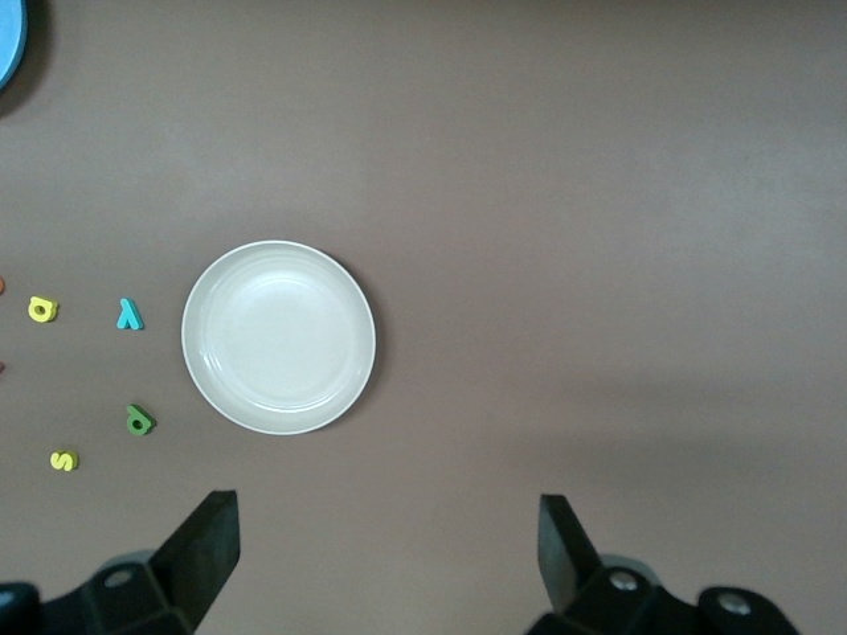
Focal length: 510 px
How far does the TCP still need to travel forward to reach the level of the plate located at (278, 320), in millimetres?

around 374 mm

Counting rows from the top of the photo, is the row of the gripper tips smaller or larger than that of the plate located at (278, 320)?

larger

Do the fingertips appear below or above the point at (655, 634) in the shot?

above

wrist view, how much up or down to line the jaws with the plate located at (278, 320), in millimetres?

up: 15 mm

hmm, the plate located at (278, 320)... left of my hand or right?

left

